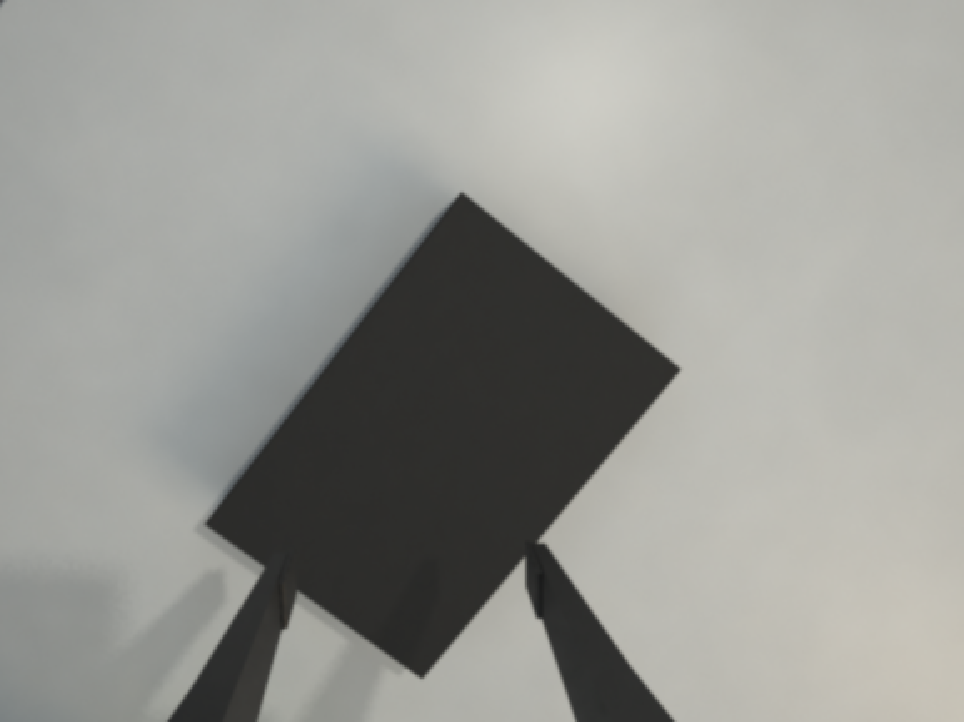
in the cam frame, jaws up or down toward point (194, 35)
Up
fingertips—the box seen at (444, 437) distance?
Approximately 7.2 cm
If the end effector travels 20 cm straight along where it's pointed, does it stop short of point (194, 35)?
No
